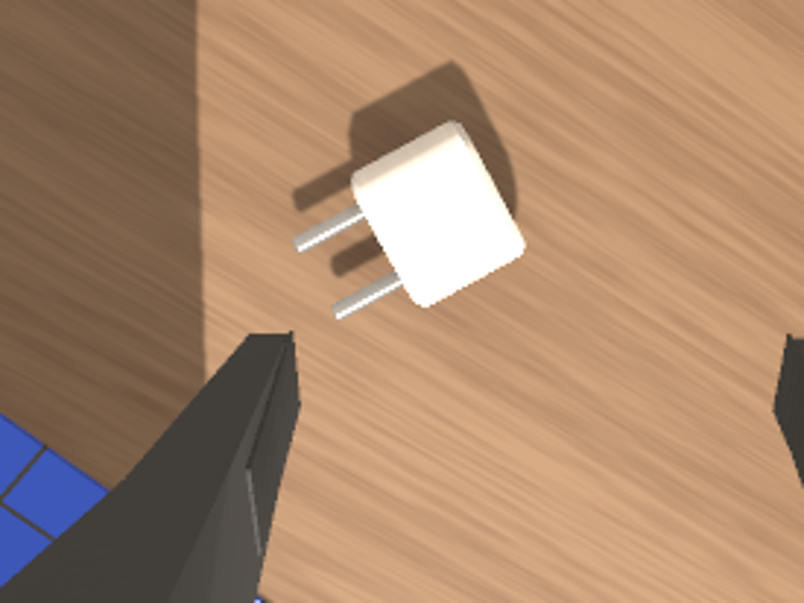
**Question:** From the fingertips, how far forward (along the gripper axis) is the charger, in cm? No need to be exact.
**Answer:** about 7cm

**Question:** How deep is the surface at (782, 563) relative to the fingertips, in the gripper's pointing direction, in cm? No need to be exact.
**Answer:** about 7cm

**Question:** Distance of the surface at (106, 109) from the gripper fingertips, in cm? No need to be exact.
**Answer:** about 13cm

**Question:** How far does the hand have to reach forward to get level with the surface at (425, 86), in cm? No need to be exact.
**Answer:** about 10cm

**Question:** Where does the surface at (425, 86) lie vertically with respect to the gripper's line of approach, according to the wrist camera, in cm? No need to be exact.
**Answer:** up by 1cm

